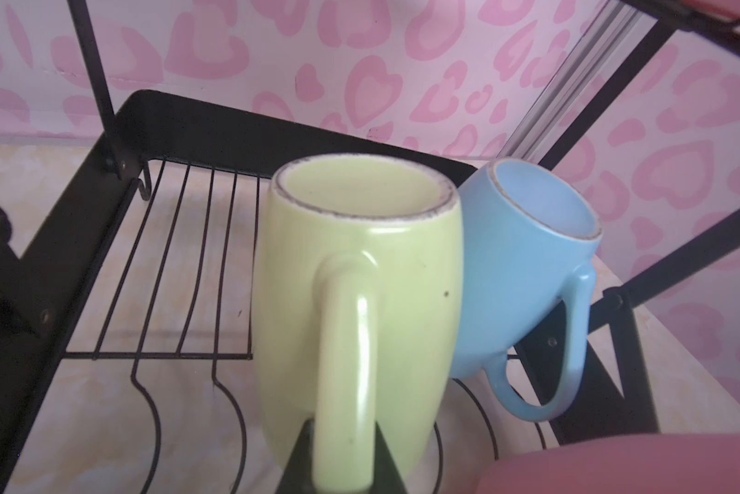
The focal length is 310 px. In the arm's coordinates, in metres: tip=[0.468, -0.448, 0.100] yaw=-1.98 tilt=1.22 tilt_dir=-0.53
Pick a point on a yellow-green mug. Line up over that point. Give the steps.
Yellow-green mug: at (360, 248)
Where the gripper would land: (340, 435)
Error right in the picture ≈ -0.011 m (as if seen from straight overhead; perspective puts the point's pixel right of the landing spot)
Error up in the picture ≈ 0.027 m
Picture right, in the arm's axes = (cos(yaw), sin(yaw)) = (cos(-1.98), sin(-1.98)) = (-0.398, -0.917)
Picture up, in the arm's axes = (-sin(yaw), cos(yaw)) = (0.917, -0.398)
Move = error right × picture right + error up × picture up = -0.011 × (-0.398, -0.917) + 0.027 × (0.917, -0.398) = (0.029, -0.001) m
Goal = tip + move = (0.468, -0.448) + (0.029, -0.001) = (0.497, -0.449) m
Length of the move = √(0.029² + (-0.001)²) = 0.029 m
Lined up already (within 0.02 m)? 0.029 ≥ 0.02, so no
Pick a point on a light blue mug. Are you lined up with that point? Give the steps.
Light blue mug: at (533, 231)
Where the gripper would land: (340, 435)
Error right in the picture ≈ 0.073 m
Error up in the picture ≈ 0.069 m
Picture right, in the arm's axes = (cos(yaw), sin(yaw)) = (cos(-1.98), sin(-1.98)) = (-0.398, -0.917)
Picture up, in the arm's axes = (-sin(yaw), cos(yaw)) = (0.917, -0.398)
Move = error right × picture right + error up × picture up = 0.073 × (-0.398, -0.917) + 0.069 × (0.917, -0.398) = (0.034, -0.094) m
Goal = tip + move = (0.468, -0.448) + (0.034, -0.094) = (0.502, -0.542) m
Length of the move = √(0.034² + (-0.094)²) = 0.100 m
Lined up (within 0.02 m)? 0.100 ≥ 0.02, so no
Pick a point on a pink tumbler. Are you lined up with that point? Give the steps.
Pink tumbler: at (647, 485)
Where the gripper would land: (340, 435)
Error right in the picture ≈ 0.092 m
Error up in the picture ≈ -0.011 m
Picture right, in the arm's axes = (cos(yaw), sin(yaw)) = (cos(-1.98), sin(-1.98)) = (-0.398, -0.917)
Picture up, in the arm's axes = (-sin(yaw), cos(yaw)) = (0.917, -0.398)
Move = error right × picture right + error up × picture up = 0.092 × (-0.398, -0.917) + (-0.011) × (0.917, -0.398) = (-0.047, -0.080) m
Goal = tip + move = (0.468, -0.448) + (-0.047, -0.080) = (0.421, -0.528) m
Length of the move = √((-0.047)² + (-0.080)²) = 0.093 m
Lined up (within 0.02 m)? 0.093 ≥ 0.02, so no
